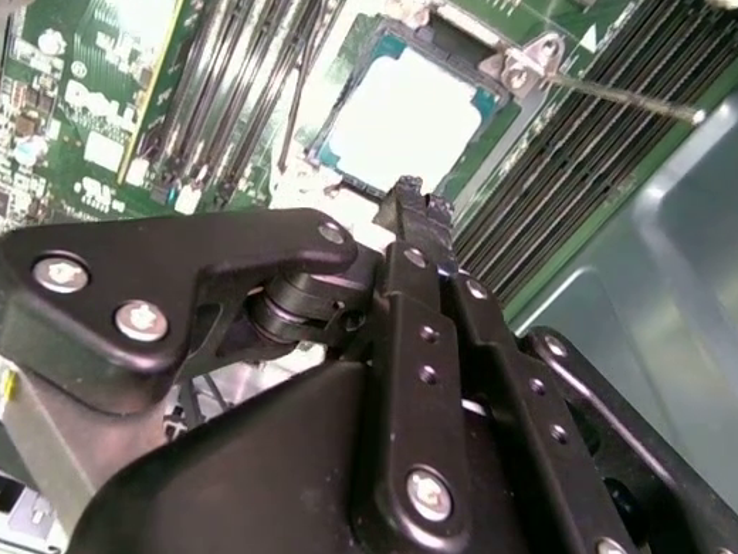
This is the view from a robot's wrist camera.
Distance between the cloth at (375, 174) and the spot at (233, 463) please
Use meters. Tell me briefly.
I don't see the cloth anywhere in the frame.
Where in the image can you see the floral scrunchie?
This photo doesn't show any floral scrunchie.
Which has more distance from the camera: the spot at (27, 20) or the spot at (216, 442)? Tell me briefly.
It's the spot at (27, 20).
Distance, the spot at (128, 81) to the cpu at (410, 115) (meters)? Tell me briefly.
Close to 0.102 metres.
